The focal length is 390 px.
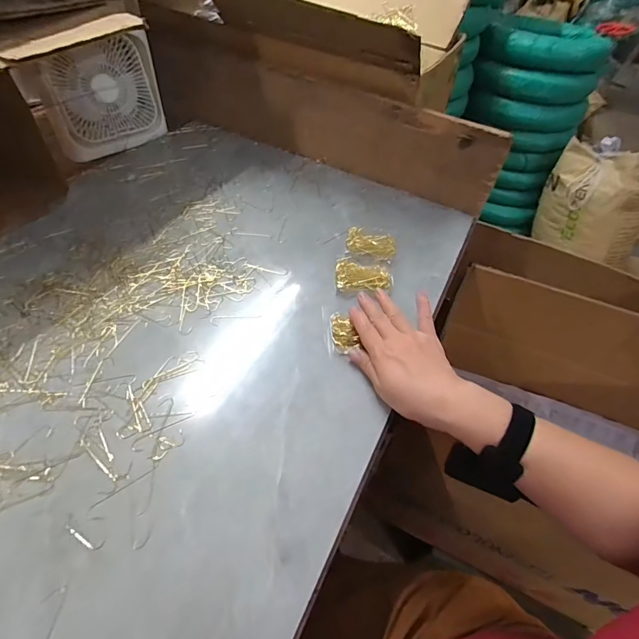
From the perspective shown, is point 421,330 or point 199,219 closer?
point 421,330

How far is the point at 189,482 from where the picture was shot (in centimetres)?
35.8

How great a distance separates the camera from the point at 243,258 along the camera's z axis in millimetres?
548

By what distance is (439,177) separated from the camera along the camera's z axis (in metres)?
0.658

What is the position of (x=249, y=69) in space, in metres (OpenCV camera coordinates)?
(-0.131, -0.470, 0.705)

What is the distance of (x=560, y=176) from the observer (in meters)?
1.390

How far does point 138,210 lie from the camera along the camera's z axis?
59.5 centimetres

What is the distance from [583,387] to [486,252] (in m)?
0.539

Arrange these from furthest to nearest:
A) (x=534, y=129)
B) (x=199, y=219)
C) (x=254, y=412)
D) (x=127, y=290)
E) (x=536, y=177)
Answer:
(x=536, y=177), (x=534, y=129), (x=199, y=219), (x=127, y=290), (x=254, y=412)

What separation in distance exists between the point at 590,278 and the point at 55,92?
130.3cm

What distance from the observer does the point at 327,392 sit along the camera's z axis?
421mm

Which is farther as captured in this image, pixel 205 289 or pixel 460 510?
pixel 460 510

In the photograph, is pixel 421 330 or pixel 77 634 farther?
pixel 421 330

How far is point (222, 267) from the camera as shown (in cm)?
53.3

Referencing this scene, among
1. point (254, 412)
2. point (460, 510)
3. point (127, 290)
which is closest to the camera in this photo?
point (254, 412)

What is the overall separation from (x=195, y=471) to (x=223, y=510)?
0.044 metres

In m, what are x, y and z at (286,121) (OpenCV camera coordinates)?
(-0.063, -0.379, 0.722)

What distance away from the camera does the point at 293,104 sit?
2.268 ft

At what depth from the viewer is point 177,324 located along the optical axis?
0.466 meters

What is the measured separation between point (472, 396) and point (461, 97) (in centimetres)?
145.8

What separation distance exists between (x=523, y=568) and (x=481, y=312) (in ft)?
1.467

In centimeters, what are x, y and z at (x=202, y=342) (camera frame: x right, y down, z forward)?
(-13.4, 2.5, 45.5)

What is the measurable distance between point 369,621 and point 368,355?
28.9cm
